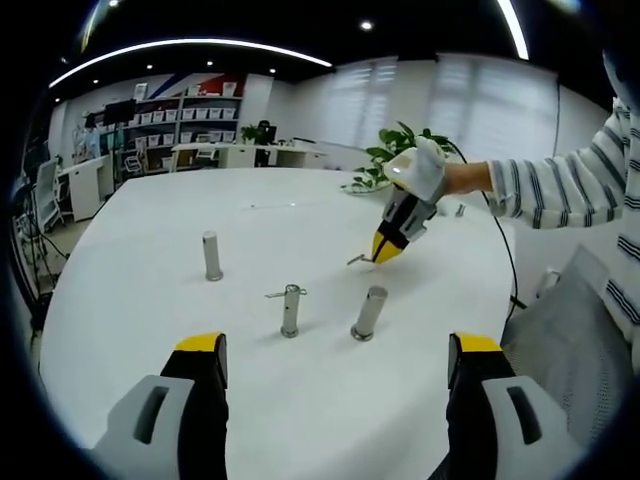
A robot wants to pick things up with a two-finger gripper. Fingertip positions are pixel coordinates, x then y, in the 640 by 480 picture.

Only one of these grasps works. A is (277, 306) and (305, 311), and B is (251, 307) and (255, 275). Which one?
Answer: A

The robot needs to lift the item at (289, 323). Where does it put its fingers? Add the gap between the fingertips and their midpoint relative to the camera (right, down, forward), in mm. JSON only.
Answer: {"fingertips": [[269, 296], [309, 330]], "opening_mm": 57, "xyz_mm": [-45, 66, 194]}

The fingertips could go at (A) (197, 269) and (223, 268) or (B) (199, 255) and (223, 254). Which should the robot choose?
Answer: B

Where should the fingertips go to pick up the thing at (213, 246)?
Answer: [[197, 256], [226, 253]]

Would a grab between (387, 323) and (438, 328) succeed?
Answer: No

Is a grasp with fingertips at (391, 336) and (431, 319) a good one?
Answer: No

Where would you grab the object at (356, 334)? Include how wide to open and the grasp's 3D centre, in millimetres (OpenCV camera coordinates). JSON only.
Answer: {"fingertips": [[350, 297], [390, 330]], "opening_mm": 60, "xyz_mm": [37, 72, 214]}

